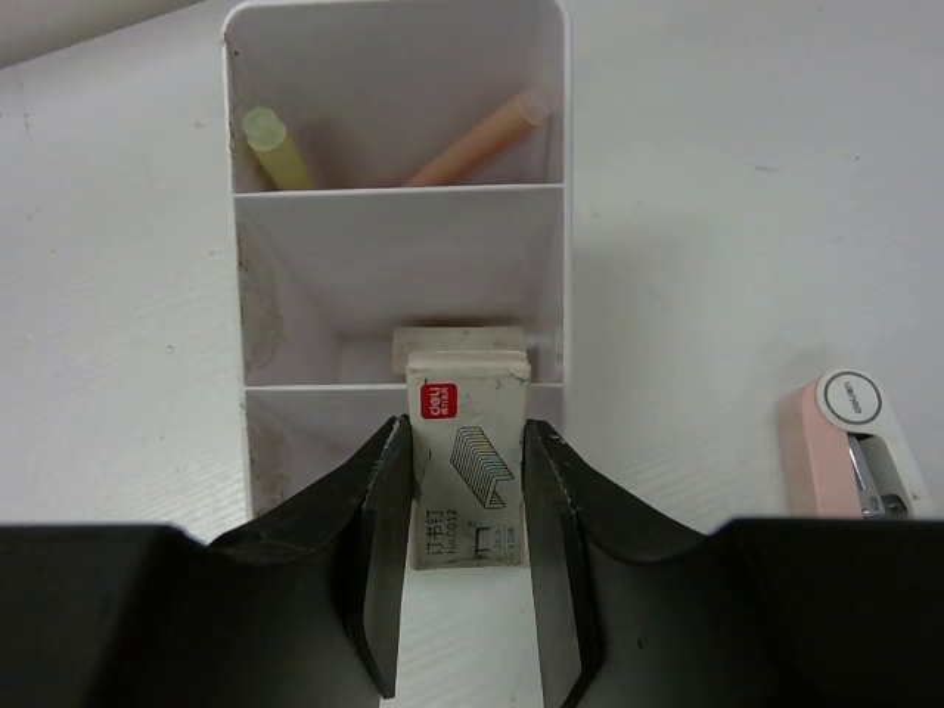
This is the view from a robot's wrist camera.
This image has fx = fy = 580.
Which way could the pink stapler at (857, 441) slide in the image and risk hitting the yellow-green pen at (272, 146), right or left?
left

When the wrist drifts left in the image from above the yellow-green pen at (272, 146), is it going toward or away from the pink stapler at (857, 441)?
away from

